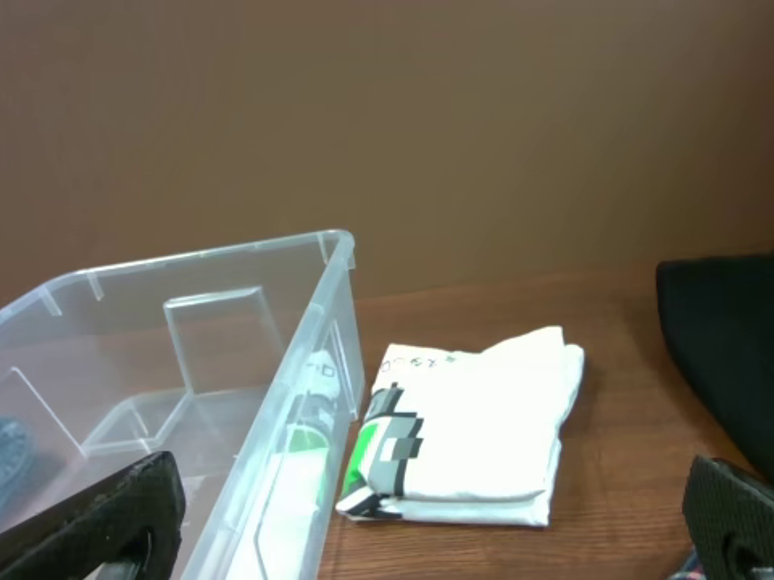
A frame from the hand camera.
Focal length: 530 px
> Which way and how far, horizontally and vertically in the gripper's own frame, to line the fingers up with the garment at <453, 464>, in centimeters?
right 0.3, then down 15.8
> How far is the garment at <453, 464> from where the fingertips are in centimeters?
23.4
